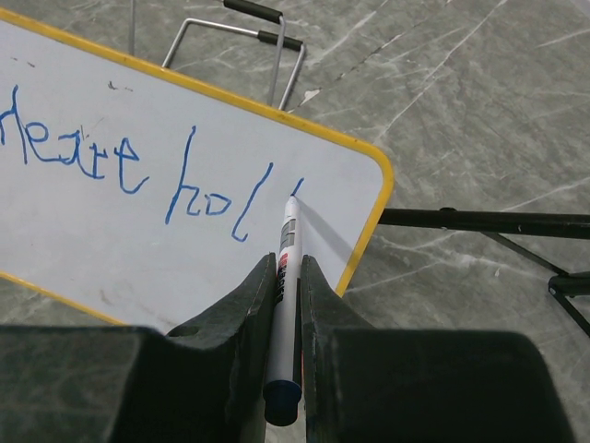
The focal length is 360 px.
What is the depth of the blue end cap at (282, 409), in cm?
8.8
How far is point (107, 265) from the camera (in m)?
0.266
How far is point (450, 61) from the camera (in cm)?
38.8
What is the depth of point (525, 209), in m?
0.349
